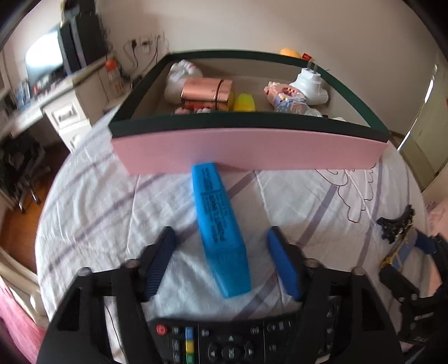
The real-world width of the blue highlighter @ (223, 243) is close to 2.5 centimetres.
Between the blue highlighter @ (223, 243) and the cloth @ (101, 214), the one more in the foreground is the blue highlighter.
